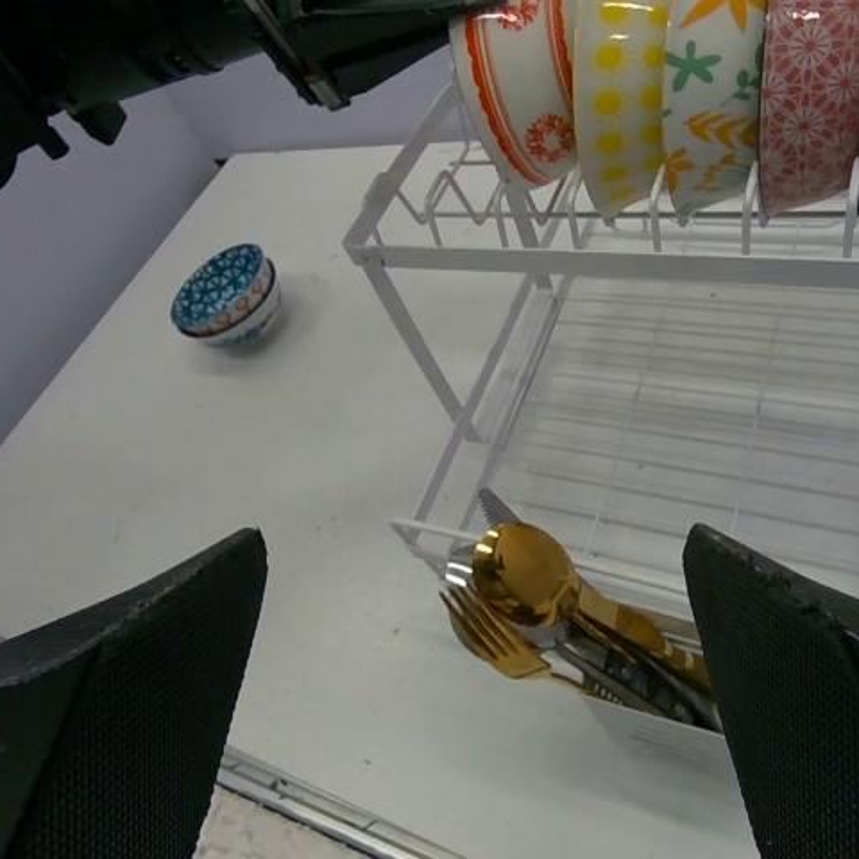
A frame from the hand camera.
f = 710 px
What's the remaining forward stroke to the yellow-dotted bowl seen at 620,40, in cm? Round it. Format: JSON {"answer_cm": 19}
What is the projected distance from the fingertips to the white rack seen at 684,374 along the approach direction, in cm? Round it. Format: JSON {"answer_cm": 32}
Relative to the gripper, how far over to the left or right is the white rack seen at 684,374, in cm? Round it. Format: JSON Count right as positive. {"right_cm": 16}
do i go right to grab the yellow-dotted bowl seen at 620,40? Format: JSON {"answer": true}
